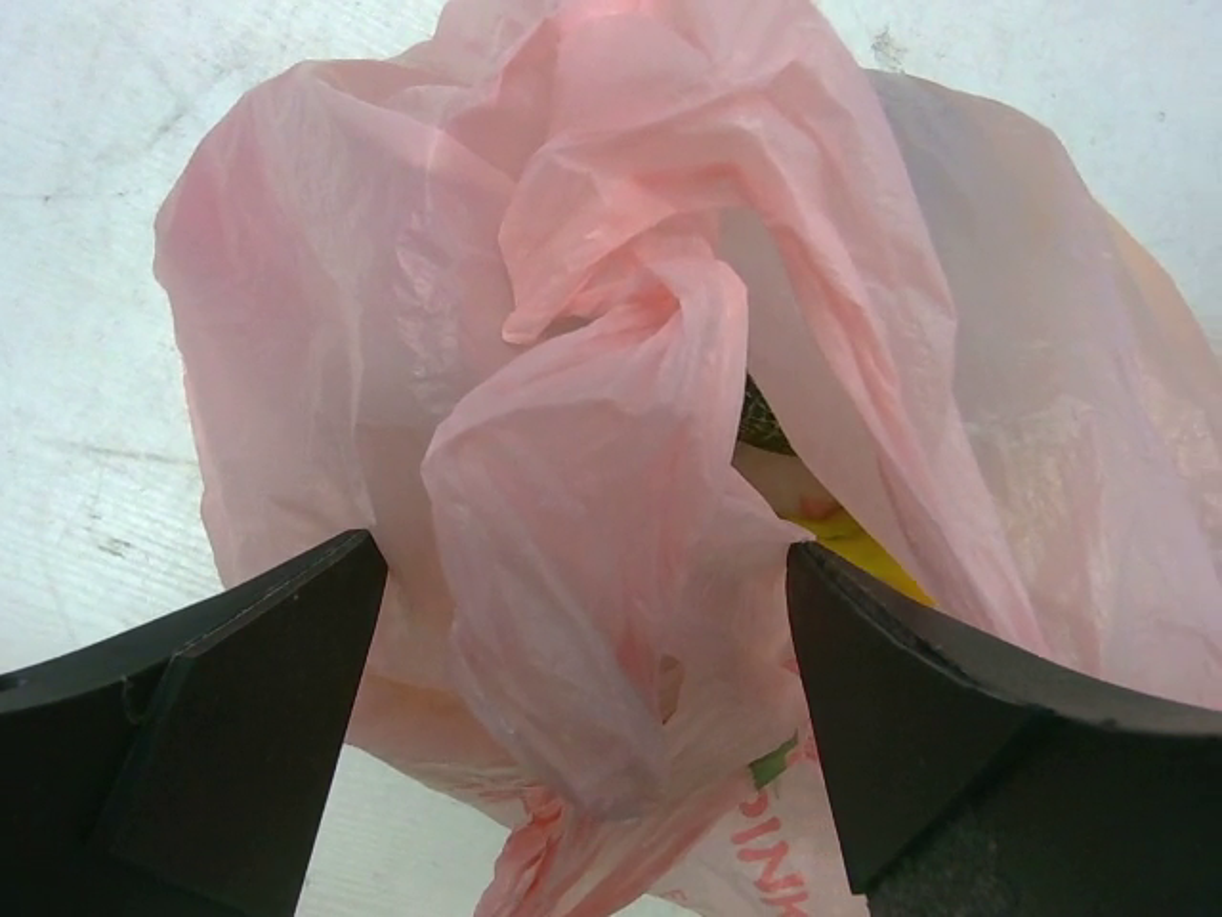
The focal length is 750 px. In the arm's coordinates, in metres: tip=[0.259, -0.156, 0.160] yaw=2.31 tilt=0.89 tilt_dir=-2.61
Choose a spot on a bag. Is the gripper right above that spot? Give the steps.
Bag: pixel (482, 272)
Spot straight below the gripper: (581, 553)
Error right in the picture ≈ -0.020 m
Error up in the picture ≈ 0.054 m
Picture right, in the arm's axes = (cos(yaw), sin(yaw)) = (cos(2.31), sin(2.31)) = (-0.674, 0.739)
Picture up, in the arm's axes = (-sin(yaw), cos(yaw)) = (-0.739, -0.674)
Move = error right * picture right + error up * picture up = -0.020 * (-0.674, 0.739) + 0.054 * (-0.739, -0.674) = (-0.026, -0.051) m
Goal = tip + move = (0.259, -0.156) + (-0.026, -0.051) = (0.233, -0.207) m
Length of the move = sqrt((-0.026)^2 + (-0.051)^2) = 0.057 m
Lined up (within 0.02 m)? 0.057 >= 0.02, so no
